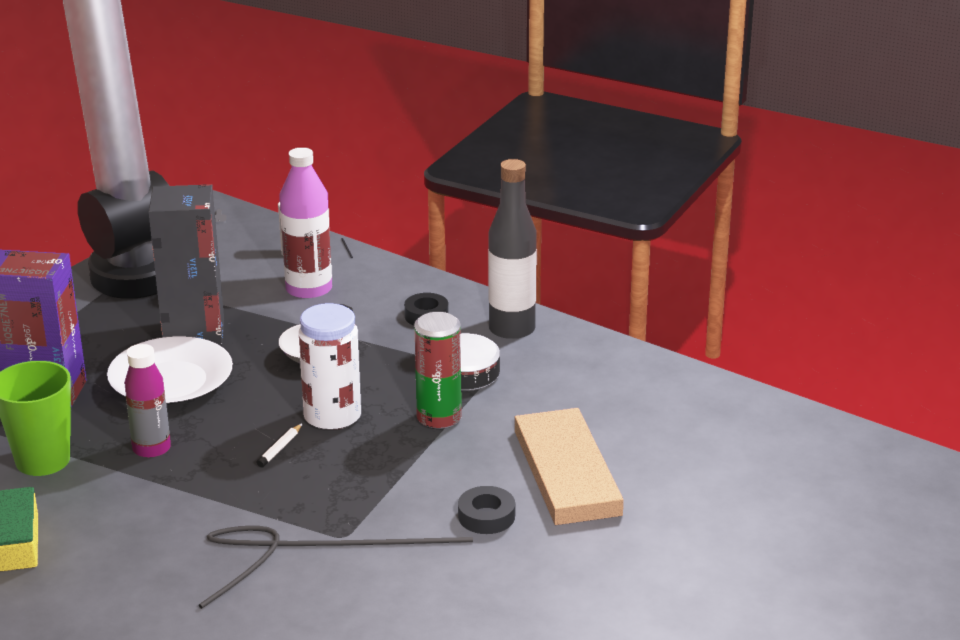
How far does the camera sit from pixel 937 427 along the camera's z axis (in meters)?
3.20

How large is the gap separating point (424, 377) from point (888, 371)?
1.52 m

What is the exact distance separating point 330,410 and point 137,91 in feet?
8.46

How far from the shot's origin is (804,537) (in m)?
1.94

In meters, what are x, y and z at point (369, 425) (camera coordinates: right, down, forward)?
(-0.130, 0.124, 2.127)

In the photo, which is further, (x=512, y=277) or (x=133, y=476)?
(x=512, y=277)

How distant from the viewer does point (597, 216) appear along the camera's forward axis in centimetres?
291.1

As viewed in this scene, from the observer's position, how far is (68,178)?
4.07m

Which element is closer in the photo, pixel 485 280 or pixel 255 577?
pixel 255 577

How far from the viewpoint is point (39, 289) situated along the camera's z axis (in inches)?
81.83

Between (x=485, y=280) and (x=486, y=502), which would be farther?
(x=485, y=280)

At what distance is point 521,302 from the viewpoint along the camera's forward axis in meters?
2.27

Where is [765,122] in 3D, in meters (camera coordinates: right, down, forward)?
(0.684, -0.473, 4.317)

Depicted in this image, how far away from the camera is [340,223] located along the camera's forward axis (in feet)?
12.73

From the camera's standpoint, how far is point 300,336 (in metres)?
2.07

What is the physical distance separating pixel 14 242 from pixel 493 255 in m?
1.86

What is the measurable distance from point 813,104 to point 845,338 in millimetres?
1018
